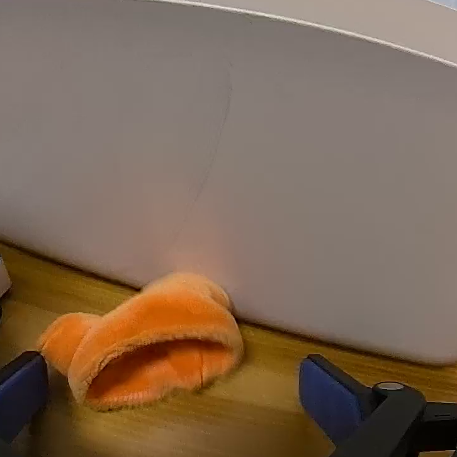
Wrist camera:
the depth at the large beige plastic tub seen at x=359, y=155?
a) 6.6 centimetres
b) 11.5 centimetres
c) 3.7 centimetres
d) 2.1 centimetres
b
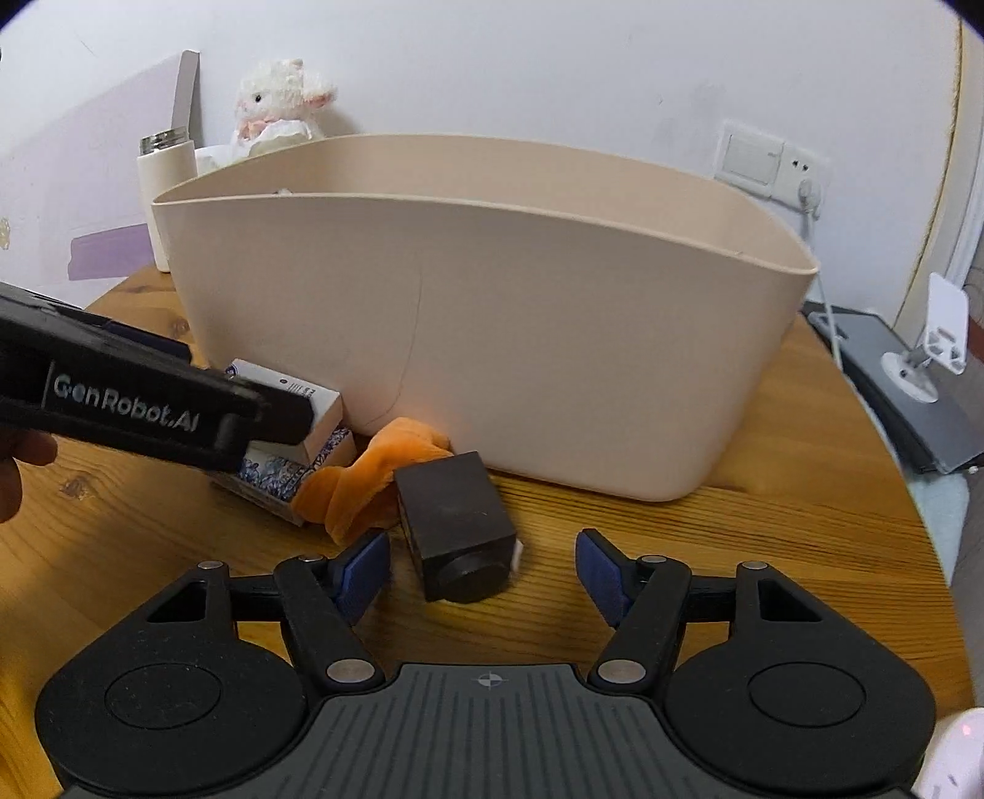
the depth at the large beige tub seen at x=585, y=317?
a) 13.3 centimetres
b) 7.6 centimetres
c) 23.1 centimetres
a
